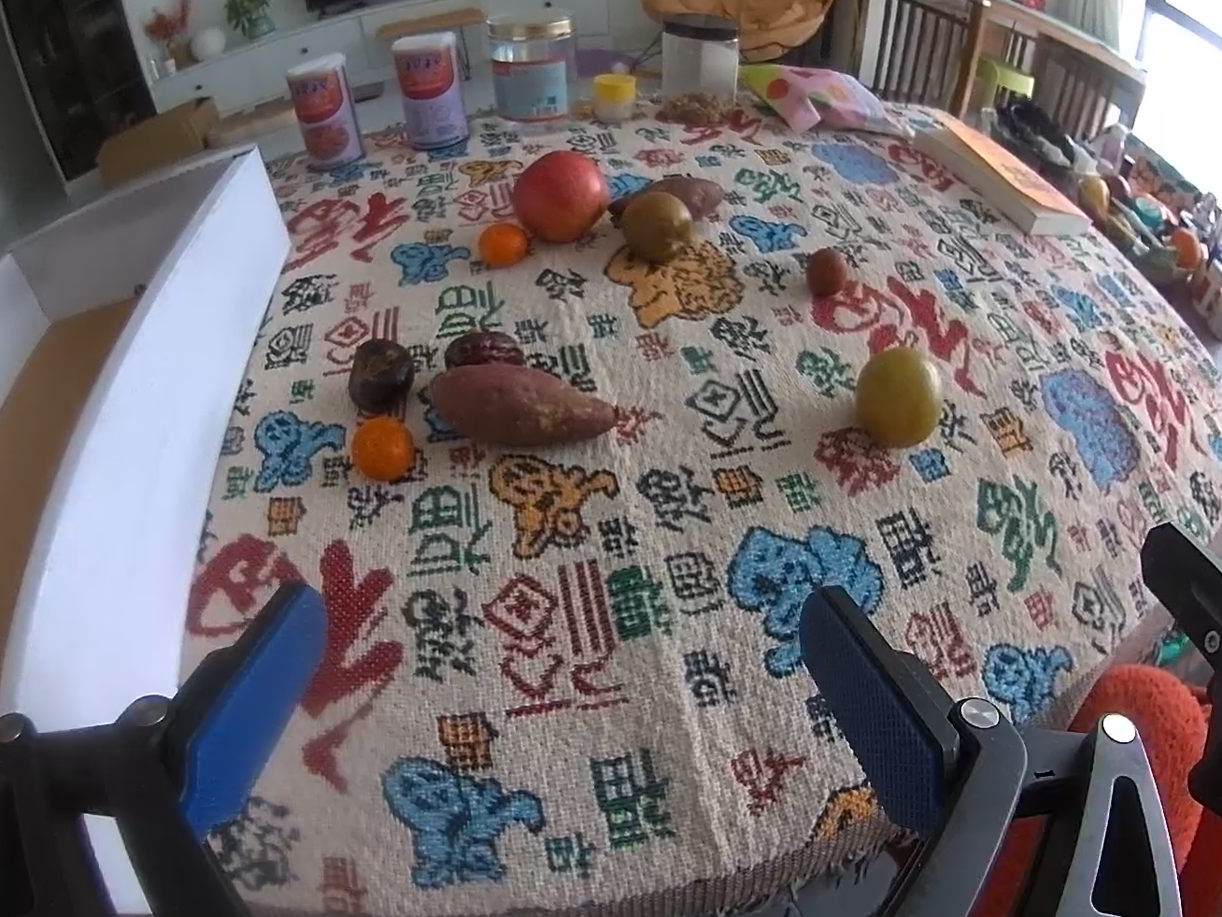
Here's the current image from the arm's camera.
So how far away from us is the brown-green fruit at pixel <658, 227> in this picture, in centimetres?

36.2 cm

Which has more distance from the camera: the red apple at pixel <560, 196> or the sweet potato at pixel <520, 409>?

the red apple

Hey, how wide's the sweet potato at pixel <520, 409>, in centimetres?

3.9 cm

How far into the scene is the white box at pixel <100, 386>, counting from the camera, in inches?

8.0 in

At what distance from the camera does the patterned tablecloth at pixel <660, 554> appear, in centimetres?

25.0 cm

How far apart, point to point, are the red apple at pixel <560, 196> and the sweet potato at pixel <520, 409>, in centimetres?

17.9 cm

